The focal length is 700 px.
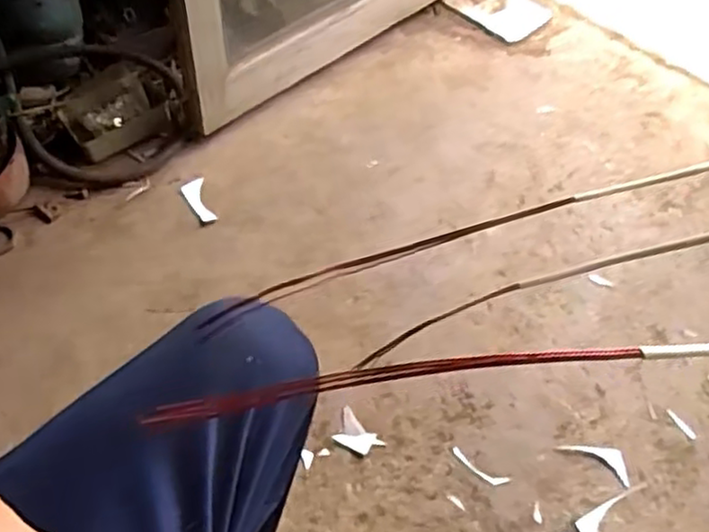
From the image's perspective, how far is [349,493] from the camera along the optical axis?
2.863 ft

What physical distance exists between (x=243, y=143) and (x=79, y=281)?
36.1 cm

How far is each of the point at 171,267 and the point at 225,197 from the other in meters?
0.15

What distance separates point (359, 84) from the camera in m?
1.31

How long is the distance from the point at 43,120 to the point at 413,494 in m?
0.85

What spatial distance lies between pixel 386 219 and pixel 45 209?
0.55m

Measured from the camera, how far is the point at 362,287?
1044 millimetres

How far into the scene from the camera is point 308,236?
1.11 metres

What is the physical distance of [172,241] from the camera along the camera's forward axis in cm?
108.3

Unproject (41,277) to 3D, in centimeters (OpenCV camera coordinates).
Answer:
(-48.0, 1.7, 105.1)

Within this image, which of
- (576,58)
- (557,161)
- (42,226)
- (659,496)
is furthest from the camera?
(576,58)

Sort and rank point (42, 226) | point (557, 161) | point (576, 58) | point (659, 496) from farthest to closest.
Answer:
1. point (576, 58)
2. point (557, 161)
3. point (42, 226)
4. point (659, 496)

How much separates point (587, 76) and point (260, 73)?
0.60 m

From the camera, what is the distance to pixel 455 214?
1147 millimetres

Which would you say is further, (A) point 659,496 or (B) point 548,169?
(B) point 548,169

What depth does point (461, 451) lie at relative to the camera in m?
0.92

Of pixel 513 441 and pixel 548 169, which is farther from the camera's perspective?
pixel 548 169

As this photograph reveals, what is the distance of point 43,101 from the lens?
1205mm

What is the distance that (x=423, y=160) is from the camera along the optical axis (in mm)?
1209

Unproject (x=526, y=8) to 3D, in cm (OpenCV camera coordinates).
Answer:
(35.6, -53.6, 148.9)

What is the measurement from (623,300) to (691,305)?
0.11m

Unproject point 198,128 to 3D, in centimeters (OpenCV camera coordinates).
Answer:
(-27.1, -23.9, 120.2)
